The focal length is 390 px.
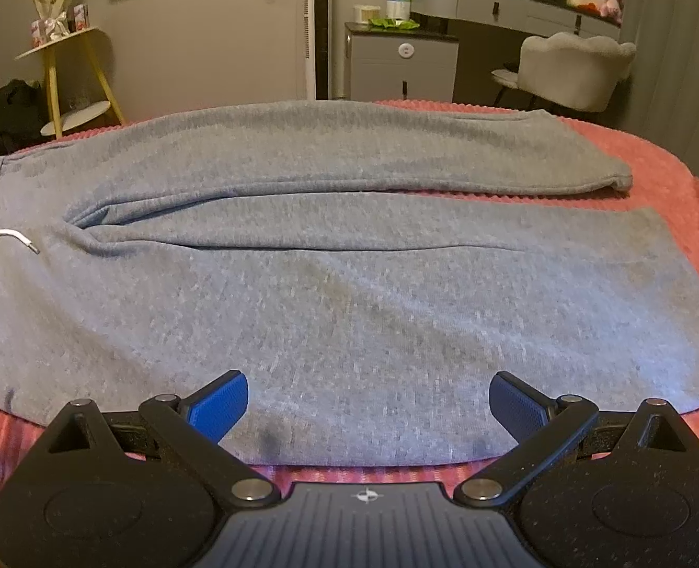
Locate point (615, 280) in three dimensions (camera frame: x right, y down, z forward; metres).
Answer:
(0.229, -0.004, 0.281)

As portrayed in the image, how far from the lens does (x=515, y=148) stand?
447mm

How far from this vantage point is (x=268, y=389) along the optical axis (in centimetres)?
21.5

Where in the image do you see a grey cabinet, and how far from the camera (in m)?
(399,65), 1.269 m

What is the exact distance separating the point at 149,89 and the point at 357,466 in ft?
6.88

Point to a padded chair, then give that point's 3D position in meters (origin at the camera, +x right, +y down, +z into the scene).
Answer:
[571,69], at (0.746, -0.734, 1.021)

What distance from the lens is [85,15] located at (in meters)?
1.10

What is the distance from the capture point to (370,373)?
0.739ft

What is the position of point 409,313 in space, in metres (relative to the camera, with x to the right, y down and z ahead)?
(0.039, 0.019, 0.253)

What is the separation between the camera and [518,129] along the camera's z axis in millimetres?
485

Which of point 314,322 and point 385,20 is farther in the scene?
point 385,20

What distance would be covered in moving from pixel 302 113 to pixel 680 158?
1.28m

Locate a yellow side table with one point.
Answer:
(53, 94)

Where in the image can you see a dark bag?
(9,112)

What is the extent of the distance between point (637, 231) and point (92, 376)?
0.50 meters

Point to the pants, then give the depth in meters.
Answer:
(362,294), 0.267 meters

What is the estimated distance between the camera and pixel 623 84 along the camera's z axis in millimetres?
1140

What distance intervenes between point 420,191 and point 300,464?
0.920 ft

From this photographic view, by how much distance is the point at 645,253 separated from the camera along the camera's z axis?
30.4 centimetres

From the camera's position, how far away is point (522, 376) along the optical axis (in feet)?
0.71

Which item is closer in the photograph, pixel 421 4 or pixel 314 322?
pixel 314 322

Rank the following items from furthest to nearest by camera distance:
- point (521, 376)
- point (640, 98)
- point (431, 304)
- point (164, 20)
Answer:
point (164, 20) > point (640, 98) > point (431, 304) > point (521, 376)
